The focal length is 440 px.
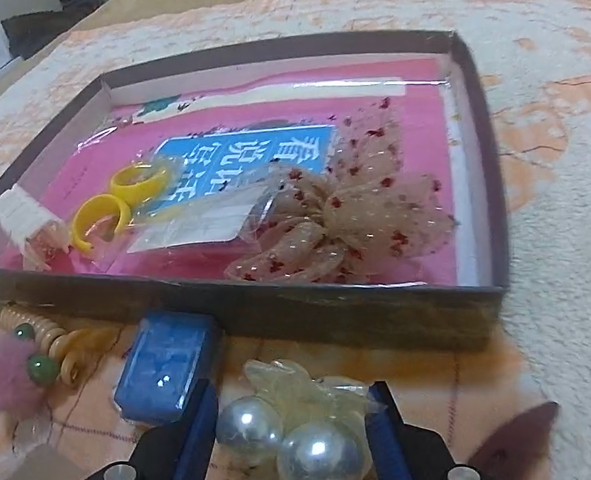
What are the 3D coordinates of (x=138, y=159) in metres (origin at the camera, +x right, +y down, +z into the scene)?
(-0.108, -0.057, 0.285)

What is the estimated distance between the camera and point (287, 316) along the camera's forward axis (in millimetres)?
151

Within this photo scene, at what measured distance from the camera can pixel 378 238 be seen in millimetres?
154

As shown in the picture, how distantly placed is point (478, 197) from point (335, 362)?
0.321 ft

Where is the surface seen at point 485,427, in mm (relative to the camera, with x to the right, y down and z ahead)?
(63, 61, 124)

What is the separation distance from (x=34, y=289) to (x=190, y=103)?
0.673 feet

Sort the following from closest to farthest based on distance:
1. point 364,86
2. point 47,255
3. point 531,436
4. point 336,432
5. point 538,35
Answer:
point 336,432, point 531,436, point 47,255, point 364,86, point 538,35

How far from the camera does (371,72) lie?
0.976ft

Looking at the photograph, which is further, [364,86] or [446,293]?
[364,86]

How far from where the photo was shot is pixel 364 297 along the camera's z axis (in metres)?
0.134

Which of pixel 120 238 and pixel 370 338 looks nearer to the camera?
pixel 370 338

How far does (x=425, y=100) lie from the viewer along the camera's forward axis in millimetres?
272

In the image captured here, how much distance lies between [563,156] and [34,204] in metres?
0.297

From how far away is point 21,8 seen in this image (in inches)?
64.68

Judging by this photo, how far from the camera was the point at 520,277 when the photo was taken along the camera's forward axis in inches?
6.46

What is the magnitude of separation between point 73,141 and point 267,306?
26.7cm

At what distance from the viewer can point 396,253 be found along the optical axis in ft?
0.496

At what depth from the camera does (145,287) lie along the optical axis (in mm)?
156

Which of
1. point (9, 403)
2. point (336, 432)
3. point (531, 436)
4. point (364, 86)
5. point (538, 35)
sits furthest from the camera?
point (538, 35)

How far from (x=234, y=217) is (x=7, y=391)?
0.123 metres

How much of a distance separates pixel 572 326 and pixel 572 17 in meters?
0.428

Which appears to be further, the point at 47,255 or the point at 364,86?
the point at 364,86

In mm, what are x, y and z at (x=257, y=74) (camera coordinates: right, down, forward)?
(-29, -130, 323)
